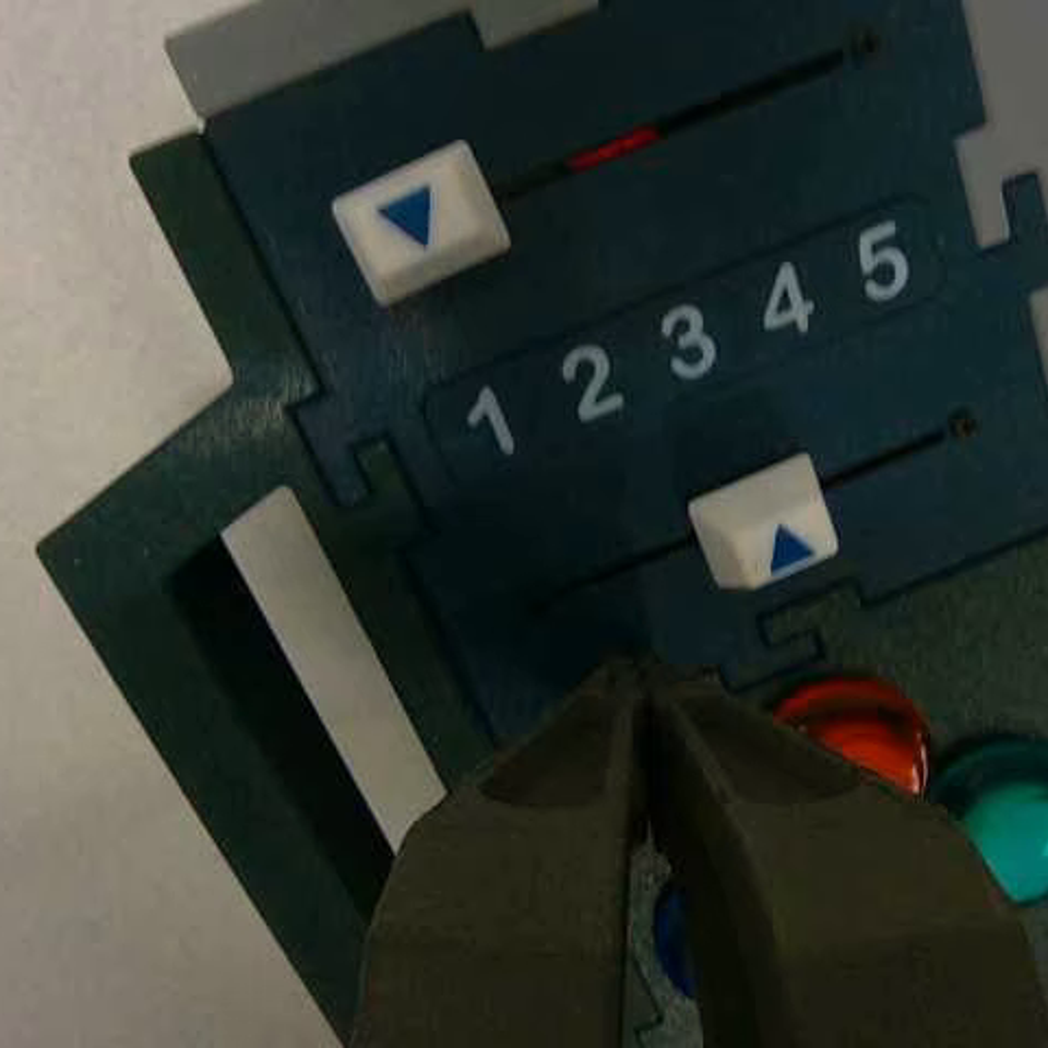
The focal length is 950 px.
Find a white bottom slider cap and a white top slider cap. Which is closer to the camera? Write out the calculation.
White bottom slider cap: pixel (765, 522), depth ≈ 13.3 cm
White top slider cap: pixel (422, 225), depth ≈ 11.1 cm
Comparison: 11.1 < 13.3
Closer to the camera: white top slider cap
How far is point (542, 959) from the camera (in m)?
0.07
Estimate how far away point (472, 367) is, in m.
0.13
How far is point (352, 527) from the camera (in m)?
0.14
